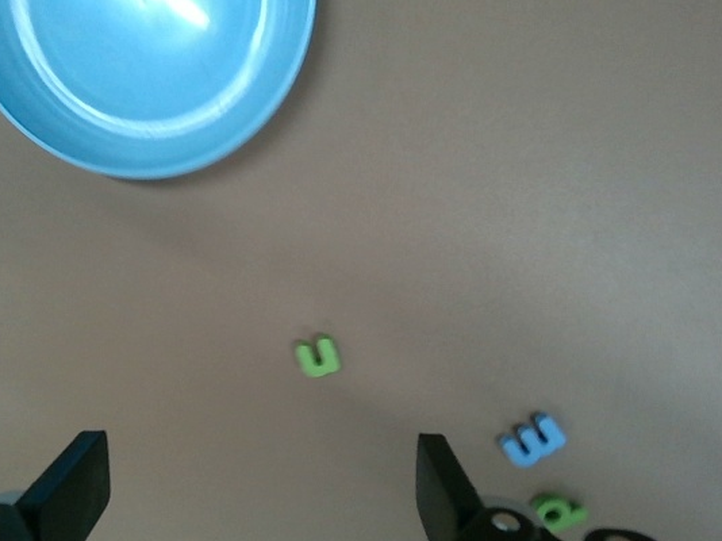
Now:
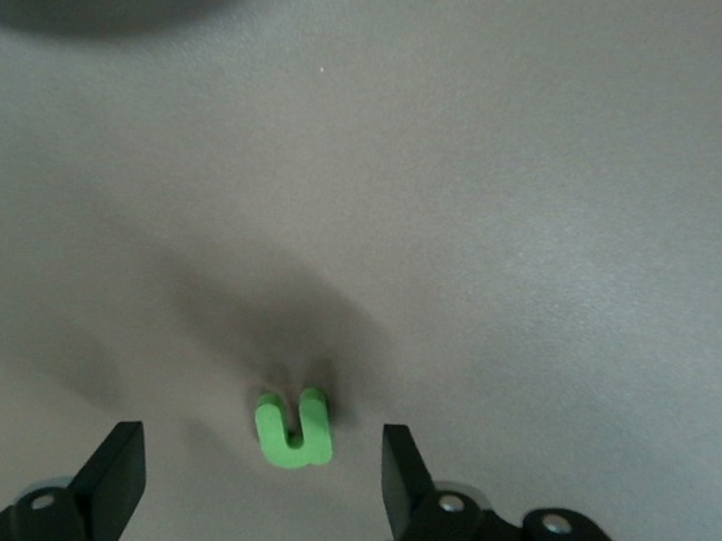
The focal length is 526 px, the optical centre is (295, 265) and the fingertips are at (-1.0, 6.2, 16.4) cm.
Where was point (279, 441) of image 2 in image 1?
[311, 363]
